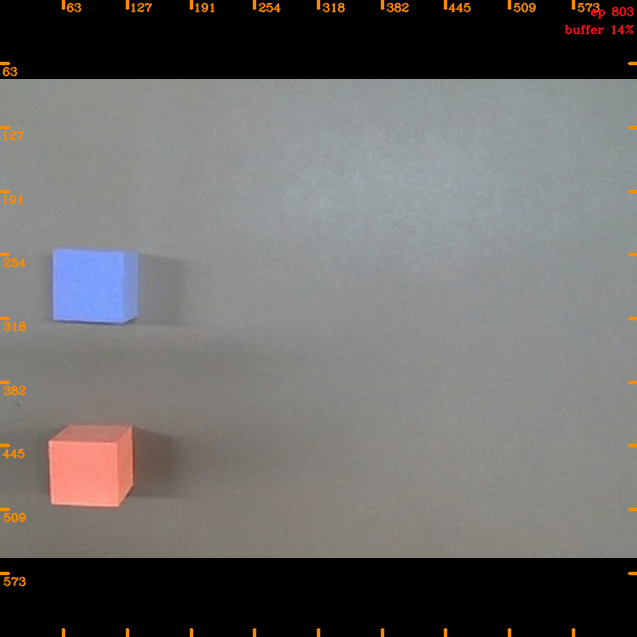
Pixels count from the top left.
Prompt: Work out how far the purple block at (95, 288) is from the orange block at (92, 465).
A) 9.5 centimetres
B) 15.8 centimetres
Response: B

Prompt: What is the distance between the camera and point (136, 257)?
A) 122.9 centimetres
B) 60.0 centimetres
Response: B

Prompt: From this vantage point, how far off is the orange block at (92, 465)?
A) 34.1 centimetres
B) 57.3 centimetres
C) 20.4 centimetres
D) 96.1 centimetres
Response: B

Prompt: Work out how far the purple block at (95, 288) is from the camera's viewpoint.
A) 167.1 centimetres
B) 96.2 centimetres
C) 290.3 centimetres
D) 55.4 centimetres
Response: D

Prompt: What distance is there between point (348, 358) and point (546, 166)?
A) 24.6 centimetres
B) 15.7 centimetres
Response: A

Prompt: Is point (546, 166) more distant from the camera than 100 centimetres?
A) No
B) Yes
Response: A

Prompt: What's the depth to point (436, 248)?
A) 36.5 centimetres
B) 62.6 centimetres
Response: B

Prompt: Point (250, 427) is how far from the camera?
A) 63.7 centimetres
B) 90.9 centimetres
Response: A

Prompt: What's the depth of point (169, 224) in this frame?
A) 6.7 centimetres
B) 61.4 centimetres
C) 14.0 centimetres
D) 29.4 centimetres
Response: B

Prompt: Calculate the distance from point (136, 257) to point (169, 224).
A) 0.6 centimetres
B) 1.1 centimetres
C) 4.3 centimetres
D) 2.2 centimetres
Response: C

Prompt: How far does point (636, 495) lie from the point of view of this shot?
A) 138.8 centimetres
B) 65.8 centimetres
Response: B

